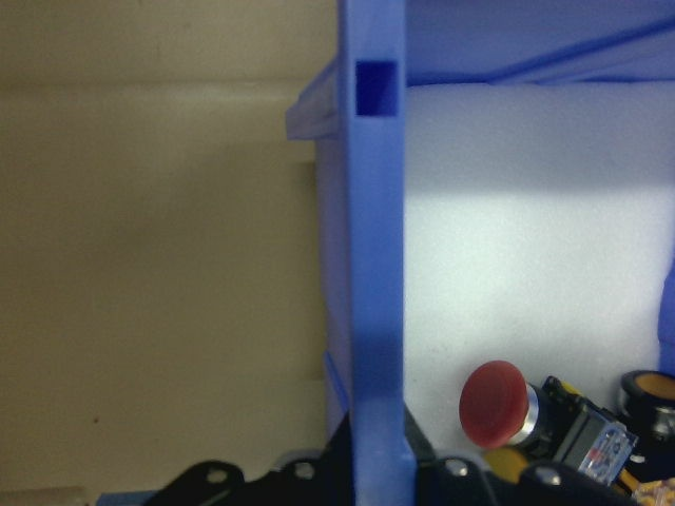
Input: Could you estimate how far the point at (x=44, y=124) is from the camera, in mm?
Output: 261
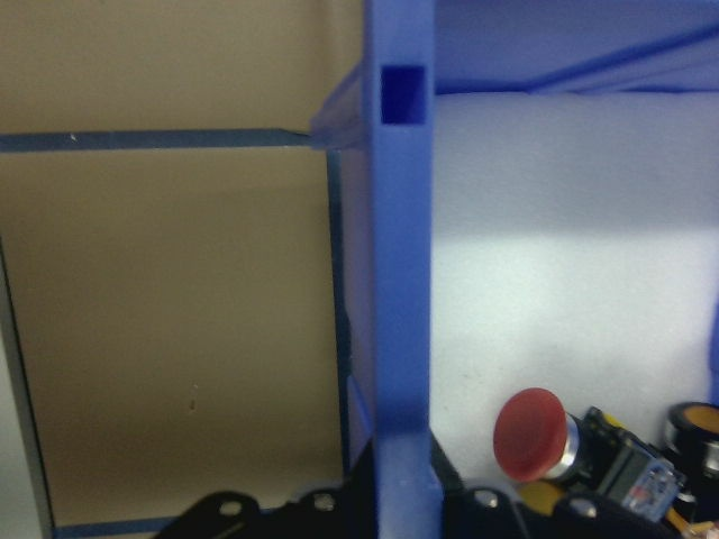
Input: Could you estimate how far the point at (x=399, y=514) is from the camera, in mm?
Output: 116
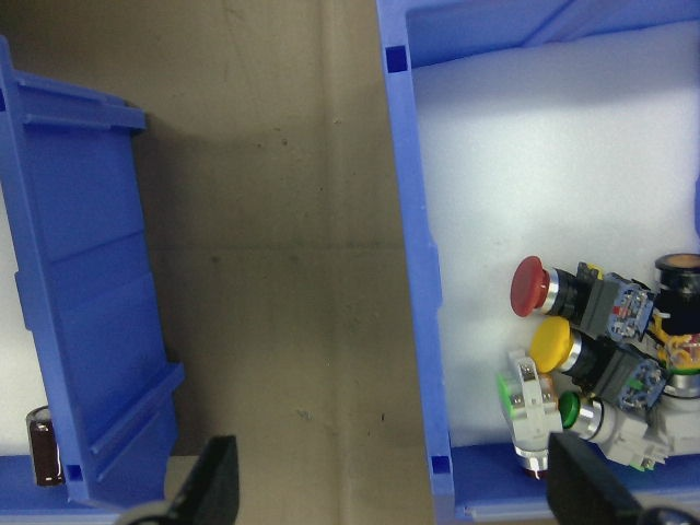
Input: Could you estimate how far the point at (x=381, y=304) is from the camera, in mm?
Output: 373
